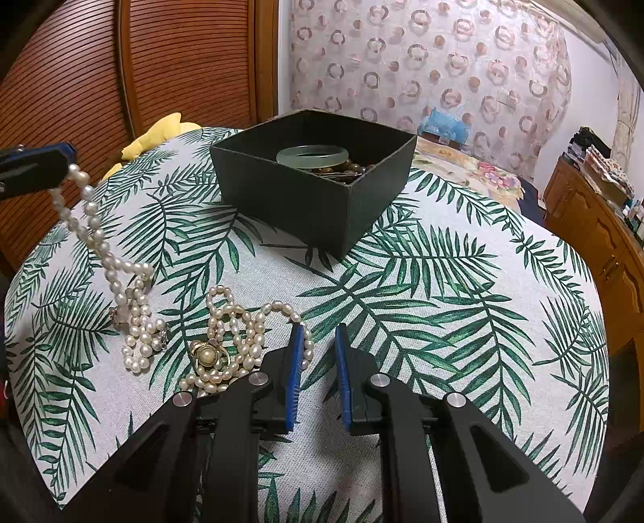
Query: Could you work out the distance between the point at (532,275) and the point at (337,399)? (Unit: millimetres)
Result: About 194 mm apart.
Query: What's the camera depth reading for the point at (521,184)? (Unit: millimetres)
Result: Looks like 901 mm.
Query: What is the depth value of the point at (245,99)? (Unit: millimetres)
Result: That's 1050 mm.
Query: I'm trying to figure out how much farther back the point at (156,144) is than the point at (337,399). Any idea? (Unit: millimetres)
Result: The point at (156,144) sits 411 mm further back.
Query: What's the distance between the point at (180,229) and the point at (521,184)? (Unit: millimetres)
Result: 1407 mm
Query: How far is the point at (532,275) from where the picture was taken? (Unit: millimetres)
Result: The camera is 160 mm from the point at (532,275).
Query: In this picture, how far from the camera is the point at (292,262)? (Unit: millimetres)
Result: It's about 164 mm away.
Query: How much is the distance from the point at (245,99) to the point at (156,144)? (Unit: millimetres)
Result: I'd say 775 mm.
